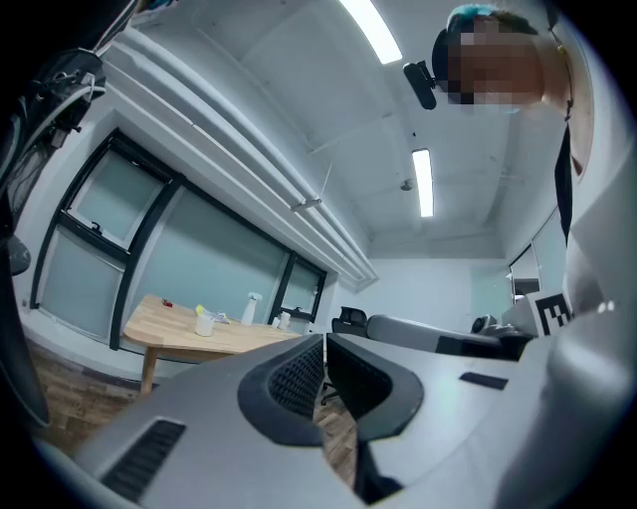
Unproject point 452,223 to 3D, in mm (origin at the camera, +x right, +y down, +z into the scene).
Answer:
(2939, -741, 2672)

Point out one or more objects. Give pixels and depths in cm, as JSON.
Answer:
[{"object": "cup", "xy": [203, 323], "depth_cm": 58.0}]

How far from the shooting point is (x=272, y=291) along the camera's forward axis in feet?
6.43

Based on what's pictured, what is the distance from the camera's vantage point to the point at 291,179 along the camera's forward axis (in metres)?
1.17

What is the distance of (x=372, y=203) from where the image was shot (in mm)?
2854

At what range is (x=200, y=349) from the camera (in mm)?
450

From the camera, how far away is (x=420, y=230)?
3106mm

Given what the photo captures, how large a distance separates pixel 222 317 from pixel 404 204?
10.790 ft

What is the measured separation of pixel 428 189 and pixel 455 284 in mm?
1967

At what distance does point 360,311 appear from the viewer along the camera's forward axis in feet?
4.82

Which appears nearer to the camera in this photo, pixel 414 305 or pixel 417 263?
pixel 414 305

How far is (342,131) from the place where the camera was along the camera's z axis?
170.9cm

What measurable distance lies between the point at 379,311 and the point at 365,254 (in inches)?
53.12

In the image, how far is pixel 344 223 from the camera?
106.87 inches

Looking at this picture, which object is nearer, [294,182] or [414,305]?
[294,182]

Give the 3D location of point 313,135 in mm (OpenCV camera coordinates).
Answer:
(-107, -1747, 1823)

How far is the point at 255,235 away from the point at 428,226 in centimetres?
356.9

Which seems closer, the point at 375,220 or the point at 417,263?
the point at 417,263
